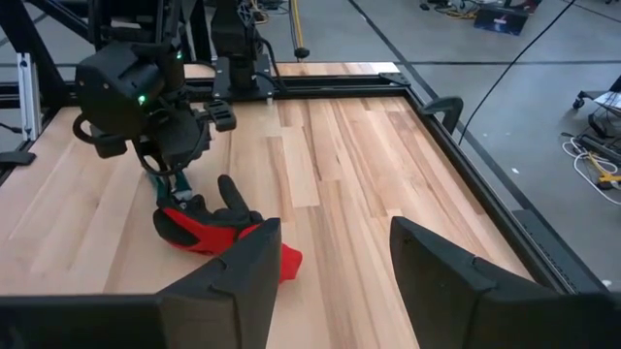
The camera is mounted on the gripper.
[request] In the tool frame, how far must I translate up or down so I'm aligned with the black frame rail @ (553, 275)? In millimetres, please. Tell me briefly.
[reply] You'd move 200 mm down.
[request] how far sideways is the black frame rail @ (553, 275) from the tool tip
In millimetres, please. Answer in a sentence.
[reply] The arm's lateral step to align the jaws with the black frame rail @ (553, 275) is 300 mm right.
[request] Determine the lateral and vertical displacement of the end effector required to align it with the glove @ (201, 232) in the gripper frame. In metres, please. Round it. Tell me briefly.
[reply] Go 0.13 m left and 0.13 m down.
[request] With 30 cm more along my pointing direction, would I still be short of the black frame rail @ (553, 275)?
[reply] No.
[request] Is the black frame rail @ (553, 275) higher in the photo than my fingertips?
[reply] No.
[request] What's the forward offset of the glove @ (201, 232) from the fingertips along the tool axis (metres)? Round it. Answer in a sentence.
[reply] Along the gripper's pointing direction, the glove @ (201, 232) lies ahead of the fingertips by 0.22 m.
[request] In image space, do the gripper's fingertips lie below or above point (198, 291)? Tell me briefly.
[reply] In the 2D image, the gripper's fingertips are above point (198, 291).
